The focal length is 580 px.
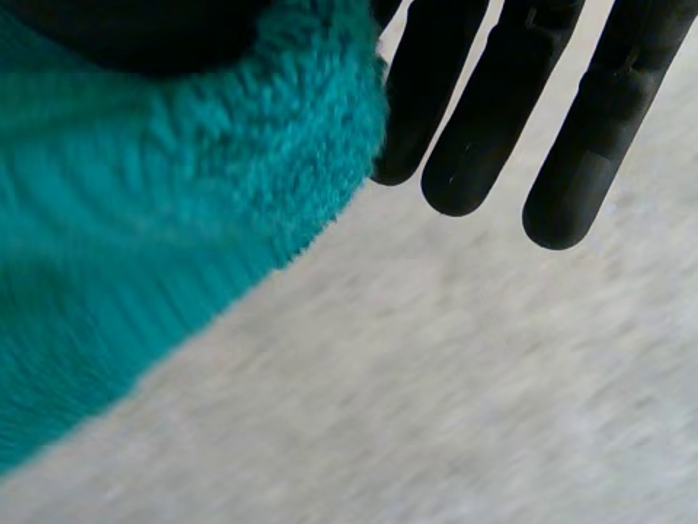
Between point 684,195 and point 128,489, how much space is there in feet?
2.21

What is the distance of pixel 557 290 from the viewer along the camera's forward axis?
0.63 m

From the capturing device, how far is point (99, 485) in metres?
0.55

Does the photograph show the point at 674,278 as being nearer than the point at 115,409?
No

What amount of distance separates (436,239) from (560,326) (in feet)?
0.60

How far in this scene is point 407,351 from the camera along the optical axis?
60.1cm

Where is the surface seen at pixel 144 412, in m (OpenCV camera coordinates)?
(-0.188, 0.139, 0.548)

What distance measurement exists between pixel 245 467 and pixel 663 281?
51.5 centimetres

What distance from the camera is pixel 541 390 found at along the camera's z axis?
0.64m

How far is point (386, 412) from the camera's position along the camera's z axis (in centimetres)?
60.4

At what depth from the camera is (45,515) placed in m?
0.54

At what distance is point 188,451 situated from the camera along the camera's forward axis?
562 millimetres

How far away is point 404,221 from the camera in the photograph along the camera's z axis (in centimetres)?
58.2

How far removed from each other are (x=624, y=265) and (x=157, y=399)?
52.0 centimetres

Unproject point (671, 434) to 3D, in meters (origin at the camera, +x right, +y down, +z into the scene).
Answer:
(0.395, 0.212, 0.689)

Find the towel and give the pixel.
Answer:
(98, 252)
